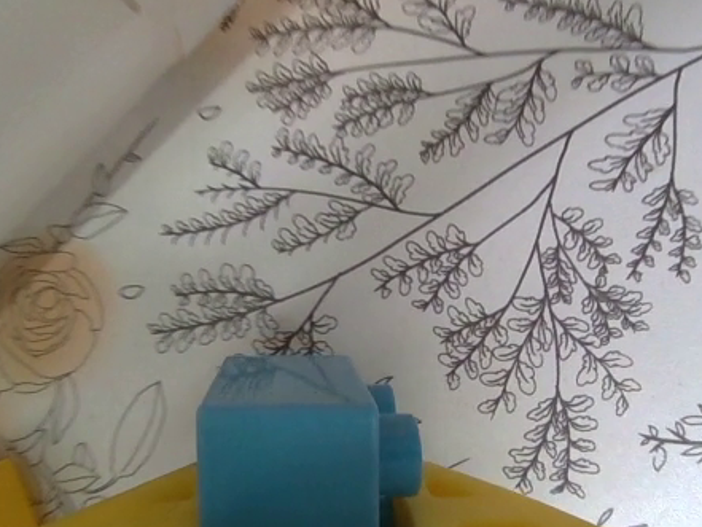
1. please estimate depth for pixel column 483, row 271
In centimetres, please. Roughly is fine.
11 centimetres
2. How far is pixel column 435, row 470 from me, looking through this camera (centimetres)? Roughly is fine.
9 centimetres
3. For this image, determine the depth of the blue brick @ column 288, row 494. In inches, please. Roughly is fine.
3 inches
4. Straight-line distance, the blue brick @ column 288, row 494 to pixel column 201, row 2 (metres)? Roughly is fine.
0.07 metres
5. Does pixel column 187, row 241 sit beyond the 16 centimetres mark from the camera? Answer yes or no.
no
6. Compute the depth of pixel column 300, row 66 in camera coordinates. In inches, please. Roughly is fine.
5 inches
